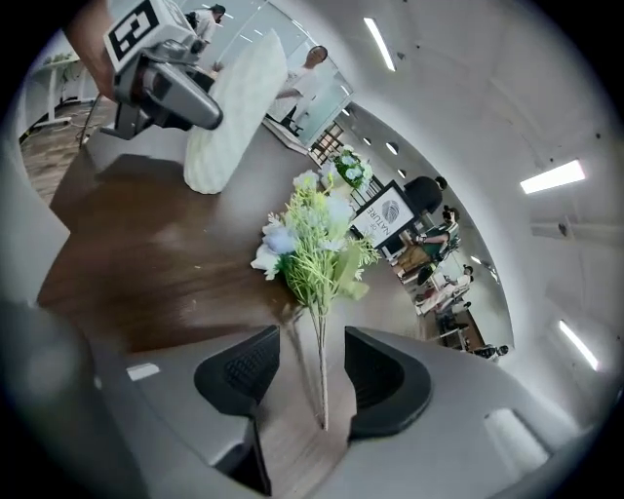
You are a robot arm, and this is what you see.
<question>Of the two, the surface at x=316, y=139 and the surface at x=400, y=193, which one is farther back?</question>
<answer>The surface at x=316, y=139.</answer>
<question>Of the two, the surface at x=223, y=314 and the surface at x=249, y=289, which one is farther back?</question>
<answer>The surface at x=249, y=289.</answer>
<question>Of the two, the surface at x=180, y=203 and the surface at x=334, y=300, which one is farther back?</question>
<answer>The surface at x=334, y=300.</answer>
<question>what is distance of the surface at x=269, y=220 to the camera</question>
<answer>22.1 centimetres.</answer>
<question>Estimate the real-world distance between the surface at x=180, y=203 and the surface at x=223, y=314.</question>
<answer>13.8 centimetres.</answer>
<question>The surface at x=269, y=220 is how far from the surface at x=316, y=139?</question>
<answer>485.4 centimetres.</answer>
